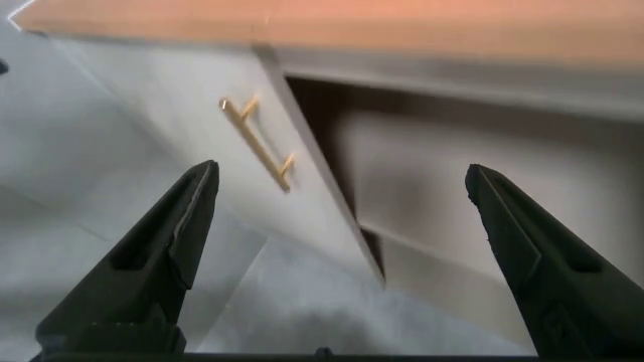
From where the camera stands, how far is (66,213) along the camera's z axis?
566 millimetres

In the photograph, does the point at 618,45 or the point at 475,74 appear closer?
the point at 618,45

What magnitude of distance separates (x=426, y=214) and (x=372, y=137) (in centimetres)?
17.6

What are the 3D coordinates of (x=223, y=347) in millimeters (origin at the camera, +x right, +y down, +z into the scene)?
(-267, 468, 907)

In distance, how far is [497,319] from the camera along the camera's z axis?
23.11 inches

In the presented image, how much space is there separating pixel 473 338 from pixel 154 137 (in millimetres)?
764

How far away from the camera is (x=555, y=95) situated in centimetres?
15.9

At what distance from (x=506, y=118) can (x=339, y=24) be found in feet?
1.489

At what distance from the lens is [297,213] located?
21.59 inches

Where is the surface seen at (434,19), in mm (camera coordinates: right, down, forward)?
(50, -71, 144)

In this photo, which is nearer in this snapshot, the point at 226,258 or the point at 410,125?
the point at 410,125

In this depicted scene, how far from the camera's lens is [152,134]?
606 mm

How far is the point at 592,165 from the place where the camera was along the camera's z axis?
433mm

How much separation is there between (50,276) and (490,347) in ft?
2.793

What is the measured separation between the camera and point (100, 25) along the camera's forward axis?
0.295 meters

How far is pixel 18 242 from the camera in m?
0.524

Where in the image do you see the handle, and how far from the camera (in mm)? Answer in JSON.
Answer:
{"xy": [255, 145], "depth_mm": 330}

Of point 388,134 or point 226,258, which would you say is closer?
point 388,134
